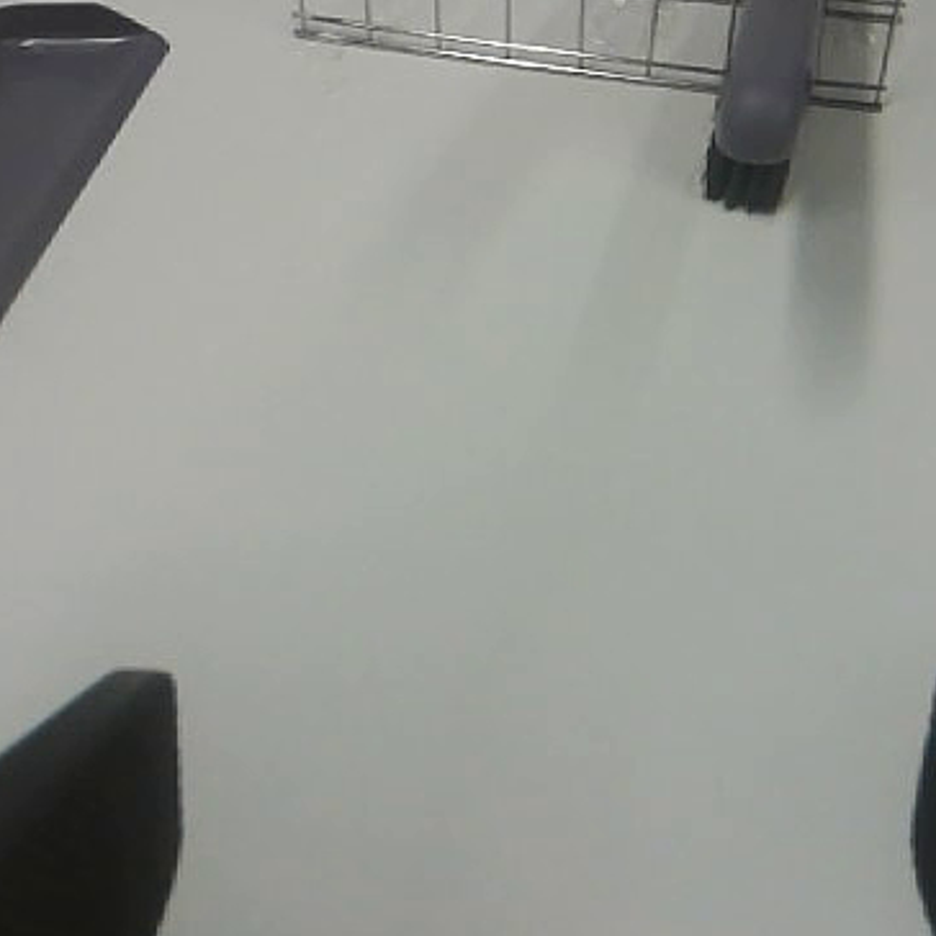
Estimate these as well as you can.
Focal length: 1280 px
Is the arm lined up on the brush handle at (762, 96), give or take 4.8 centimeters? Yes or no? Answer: no
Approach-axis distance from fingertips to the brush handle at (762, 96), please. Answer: approximately 33.2 centimeters
